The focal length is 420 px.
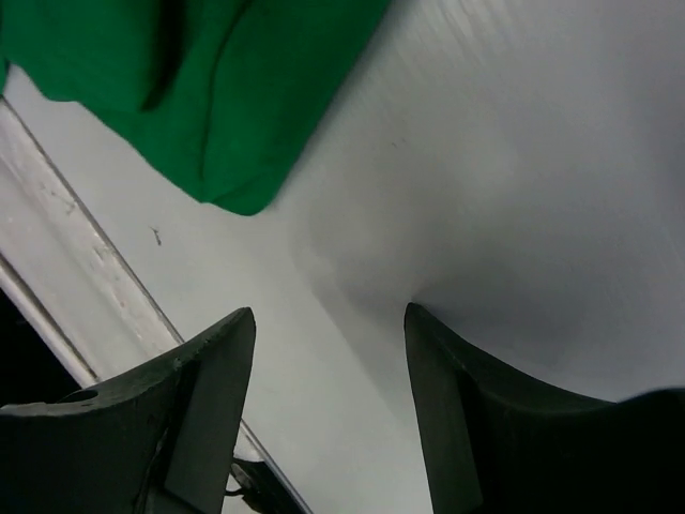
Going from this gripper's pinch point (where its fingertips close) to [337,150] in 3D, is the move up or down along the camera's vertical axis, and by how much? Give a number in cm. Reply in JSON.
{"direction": "up", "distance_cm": 5.4}

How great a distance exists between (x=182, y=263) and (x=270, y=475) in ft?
0.724

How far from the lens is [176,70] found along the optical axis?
0.472 feet

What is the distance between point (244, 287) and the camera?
0.712 feet

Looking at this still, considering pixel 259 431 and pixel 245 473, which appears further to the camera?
pixel 245 473

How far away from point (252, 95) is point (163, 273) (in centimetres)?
18.2

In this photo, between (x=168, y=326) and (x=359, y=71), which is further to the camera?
(x=168, y=326)

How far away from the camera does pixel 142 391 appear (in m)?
0.076

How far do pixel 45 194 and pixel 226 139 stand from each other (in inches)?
10.54

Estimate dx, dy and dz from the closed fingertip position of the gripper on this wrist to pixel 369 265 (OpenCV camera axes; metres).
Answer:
(0.014, -0.017, 0.003)

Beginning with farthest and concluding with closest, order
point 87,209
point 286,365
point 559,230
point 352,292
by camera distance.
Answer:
point 87,209, point 286,365, point 352,292, point 559,230

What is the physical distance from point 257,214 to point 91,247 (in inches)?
8.59

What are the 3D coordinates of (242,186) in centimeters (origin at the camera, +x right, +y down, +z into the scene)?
(-3.8, -2.7, 15.9)

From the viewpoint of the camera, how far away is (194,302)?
0.268 m

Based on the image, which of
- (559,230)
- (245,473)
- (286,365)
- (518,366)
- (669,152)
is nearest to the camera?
(669,152)

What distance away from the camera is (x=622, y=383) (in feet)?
0.381

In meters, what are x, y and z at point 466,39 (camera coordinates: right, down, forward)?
(0.027, -0.050, 0.095)

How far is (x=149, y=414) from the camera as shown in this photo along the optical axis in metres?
0.070

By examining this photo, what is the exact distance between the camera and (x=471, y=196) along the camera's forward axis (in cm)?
11.4

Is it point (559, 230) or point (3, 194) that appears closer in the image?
point (559, 230)

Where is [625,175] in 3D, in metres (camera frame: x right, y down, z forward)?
(0.060, -0.018, 0.090)

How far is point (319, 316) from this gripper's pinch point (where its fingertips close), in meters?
0.042

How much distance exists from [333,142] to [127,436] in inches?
3.92

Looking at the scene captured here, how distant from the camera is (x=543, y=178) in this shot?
0.330 feet

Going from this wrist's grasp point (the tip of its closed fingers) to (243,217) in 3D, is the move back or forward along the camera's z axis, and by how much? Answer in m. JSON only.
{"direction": "forward", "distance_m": 0.037}

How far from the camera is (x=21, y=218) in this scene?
42.1 centimetres
